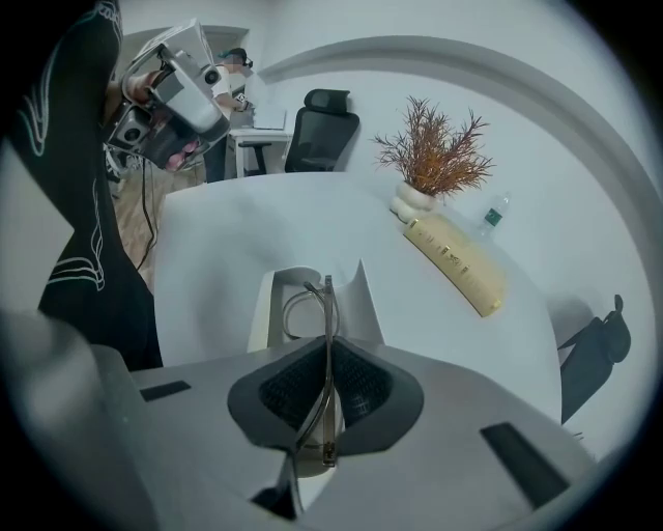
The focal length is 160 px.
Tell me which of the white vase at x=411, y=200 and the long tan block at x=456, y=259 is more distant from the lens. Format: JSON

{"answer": "white vase"}

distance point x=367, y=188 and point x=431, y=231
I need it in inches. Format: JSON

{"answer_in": 11.2}

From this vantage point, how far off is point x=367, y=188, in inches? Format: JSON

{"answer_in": 18.5}

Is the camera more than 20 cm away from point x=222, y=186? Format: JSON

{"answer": true}

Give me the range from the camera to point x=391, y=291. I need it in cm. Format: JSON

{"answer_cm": 20.1}

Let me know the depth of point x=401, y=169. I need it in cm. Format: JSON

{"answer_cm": 32.7}

